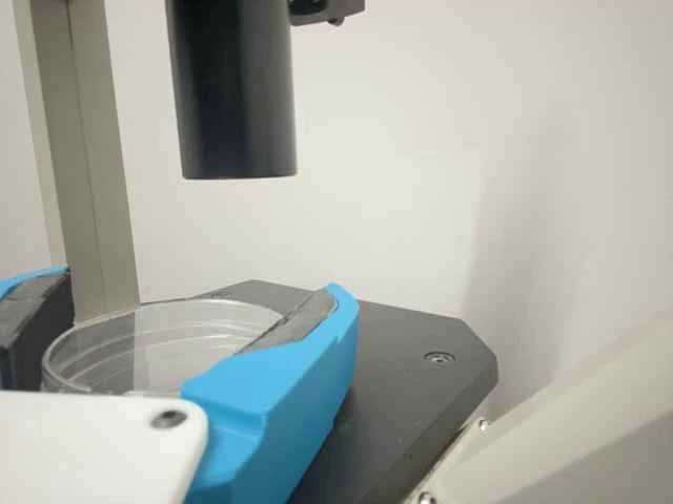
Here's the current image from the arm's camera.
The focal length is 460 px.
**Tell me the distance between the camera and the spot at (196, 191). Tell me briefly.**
Around 603 millimetres.

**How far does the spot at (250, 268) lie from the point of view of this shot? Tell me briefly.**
About 625 millimetres.

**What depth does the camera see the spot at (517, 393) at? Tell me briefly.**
About 506 millimetres from the camera.

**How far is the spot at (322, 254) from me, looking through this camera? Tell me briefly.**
Around 595 millimetres.

